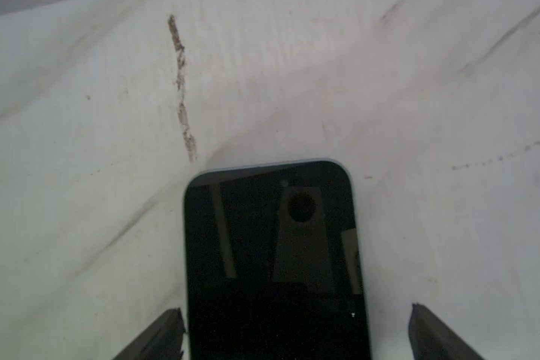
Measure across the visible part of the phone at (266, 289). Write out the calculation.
Actual size ≈ 7.1 cm
Edge pixels: (187, 295), (362, 282)
Apparent size = sqrt((362 - 187)^2 + (295 - 282)^2) = 175 px
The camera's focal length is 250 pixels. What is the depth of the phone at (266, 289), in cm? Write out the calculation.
Depth = focal length * actual size / apparent size = 250 * 7.1 / 175 = 10.1 cm
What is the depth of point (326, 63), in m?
0.122
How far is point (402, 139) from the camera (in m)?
0.116
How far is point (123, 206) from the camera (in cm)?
11.7
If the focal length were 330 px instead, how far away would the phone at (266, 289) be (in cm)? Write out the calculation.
Depth = focal length * actual size / apparent size = 330 * 7.1 / 175 = 13.4 cm
